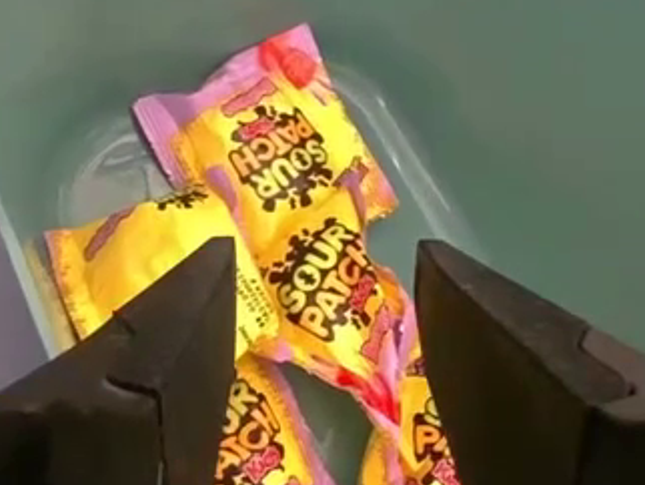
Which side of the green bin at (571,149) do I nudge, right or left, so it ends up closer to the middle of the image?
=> Right.
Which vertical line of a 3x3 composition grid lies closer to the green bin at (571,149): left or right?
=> Right.
